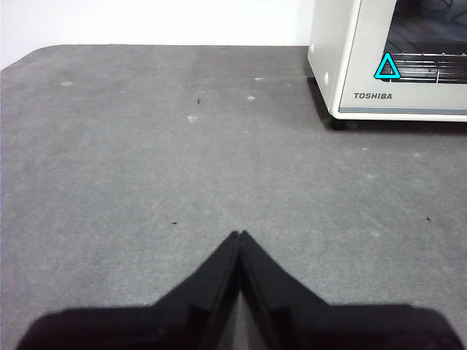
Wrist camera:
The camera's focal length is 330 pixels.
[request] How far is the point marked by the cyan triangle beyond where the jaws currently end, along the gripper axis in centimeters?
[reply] 25.8 cm
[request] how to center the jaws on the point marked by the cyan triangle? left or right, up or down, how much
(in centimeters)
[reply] 15.2 cm right, 5.7 cm up
